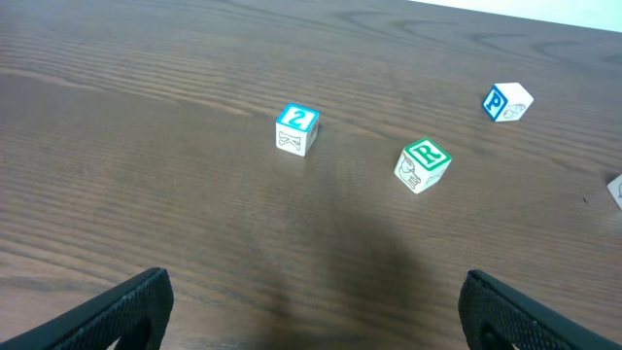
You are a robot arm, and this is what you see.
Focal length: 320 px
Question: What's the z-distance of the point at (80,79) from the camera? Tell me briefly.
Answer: Roughly 327 millimetres.

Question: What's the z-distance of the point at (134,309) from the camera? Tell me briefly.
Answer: Roughly 78 millimetres.

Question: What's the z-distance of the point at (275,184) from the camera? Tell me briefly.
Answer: Roughly 262 millimetres.

